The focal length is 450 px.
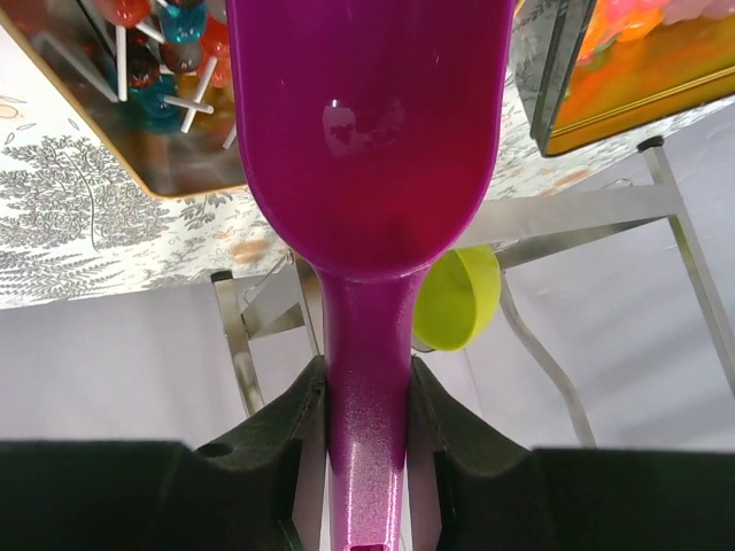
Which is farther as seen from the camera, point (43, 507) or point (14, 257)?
point (14, 257)

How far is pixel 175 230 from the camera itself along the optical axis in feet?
1.124

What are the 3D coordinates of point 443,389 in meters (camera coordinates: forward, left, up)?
(0.092, -0.015, -0.022)

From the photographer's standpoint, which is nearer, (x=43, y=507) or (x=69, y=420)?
(x=43, y=507)

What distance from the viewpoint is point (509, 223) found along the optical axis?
1.028 ft

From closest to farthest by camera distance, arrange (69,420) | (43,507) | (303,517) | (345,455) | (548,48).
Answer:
(43,507), (303,517), (345,455), (548,48), (69,420)

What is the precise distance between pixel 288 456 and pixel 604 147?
47.1cm

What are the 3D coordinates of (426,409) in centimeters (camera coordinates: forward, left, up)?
(8.4, -1.1, -2.4)

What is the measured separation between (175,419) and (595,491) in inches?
21.00

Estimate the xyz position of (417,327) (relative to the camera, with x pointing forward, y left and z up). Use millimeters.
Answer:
(397, -43, -41)

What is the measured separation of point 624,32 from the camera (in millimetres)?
212

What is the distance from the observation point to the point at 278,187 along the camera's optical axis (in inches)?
3.58

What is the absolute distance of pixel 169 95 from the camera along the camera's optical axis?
0.515ft

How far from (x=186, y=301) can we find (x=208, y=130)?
396mm

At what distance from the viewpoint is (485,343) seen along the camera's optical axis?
0.713 meters

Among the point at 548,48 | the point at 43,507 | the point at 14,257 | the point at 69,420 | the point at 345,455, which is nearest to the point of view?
the point at 43,507

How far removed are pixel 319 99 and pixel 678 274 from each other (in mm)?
516

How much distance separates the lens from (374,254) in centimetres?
9.4

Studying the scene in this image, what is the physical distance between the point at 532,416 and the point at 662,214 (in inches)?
13.90

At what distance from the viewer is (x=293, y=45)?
0.084 metres

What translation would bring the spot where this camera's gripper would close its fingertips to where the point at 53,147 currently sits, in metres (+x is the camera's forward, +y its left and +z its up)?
(0.049, 0.138, 0.078)

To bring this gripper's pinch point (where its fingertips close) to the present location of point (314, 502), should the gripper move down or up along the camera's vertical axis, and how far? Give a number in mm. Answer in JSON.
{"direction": "down", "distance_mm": 31}

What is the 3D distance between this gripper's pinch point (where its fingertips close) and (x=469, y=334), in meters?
0.211

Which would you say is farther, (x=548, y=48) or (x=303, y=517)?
(x=548, y=48)

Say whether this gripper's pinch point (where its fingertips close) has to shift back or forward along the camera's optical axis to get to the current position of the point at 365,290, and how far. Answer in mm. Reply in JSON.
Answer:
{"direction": "back", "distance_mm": 50}

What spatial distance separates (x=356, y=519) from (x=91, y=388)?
448 millimetres

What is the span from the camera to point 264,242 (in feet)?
1.457
